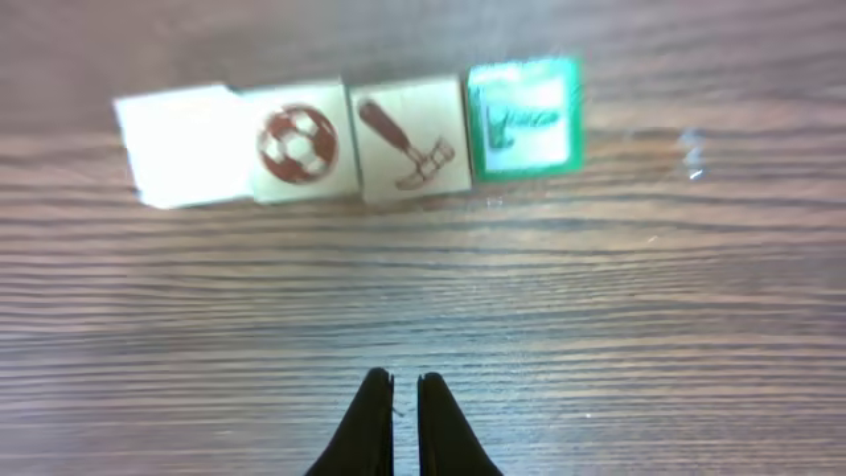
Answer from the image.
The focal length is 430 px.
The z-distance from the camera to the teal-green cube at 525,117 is 11 cm.
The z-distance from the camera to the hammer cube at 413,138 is 12 cm.
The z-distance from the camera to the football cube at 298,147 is 12 cm.
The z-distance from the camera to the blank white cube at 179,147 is 12 cm.
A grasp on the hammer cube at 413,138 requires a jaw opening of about 3 cm.
